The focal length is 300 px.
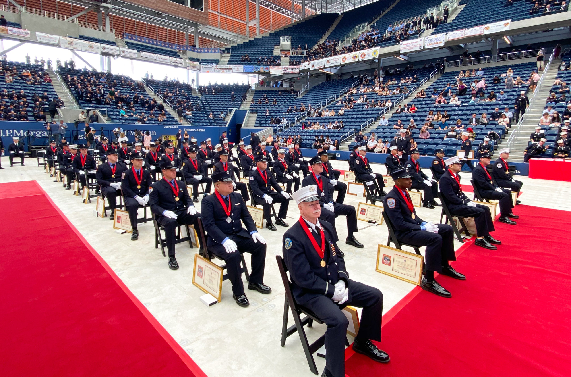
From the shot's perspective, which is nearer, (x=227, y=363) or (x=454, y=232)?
(x=227, y=363)

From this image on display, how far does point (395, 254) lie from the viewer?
430 cm

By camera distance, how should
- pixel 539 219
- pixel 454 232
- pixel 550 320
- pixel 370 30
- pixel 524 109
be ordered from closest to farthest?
pixel 550 320 → pixel 454 232 → pixel 539 219 → pixel 524 109 → pixel 370 30

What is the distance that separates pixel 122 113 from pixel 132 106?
228 centimetres

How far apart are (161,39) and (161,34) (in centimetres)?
49

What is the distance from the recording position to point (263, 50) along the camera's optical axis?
35.4 metres

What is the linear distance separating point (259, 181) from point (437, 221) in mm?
4138

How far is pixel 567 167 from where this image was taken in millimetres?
10953

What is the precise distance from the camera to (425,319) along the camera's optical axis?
333cm

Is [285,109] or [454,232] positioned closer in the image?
[454,232]

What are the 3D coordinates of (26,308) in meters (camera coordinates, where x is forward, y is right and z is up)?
(3.49, -3.01, -1.40)

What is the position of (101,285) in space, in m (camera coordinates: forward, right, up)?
(4.02, -2.46, -1.30)

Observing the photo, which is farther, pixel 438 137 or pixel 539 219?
pixel 438 137

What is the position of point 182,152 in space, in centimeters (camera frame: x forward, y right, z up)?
(1316, -453, 157)

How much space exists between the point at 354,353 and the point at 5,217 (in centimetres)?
824

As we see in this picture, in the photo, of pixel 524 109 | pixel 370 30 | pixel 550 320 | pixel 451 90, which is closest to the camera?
pixel 550 320

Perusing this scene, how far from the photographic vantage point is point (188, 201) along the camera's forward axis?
5.30 m

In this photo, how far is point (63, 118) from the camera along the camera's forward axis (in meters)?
20.5

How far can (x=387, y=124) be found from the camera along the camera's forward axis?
19.6 meters

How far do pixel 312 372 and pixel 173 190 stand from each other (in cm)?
368

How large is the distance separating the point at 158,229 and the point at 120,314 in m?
1.85

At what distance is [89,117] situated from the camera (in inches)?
817

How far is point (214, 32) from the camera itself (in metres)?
36.9
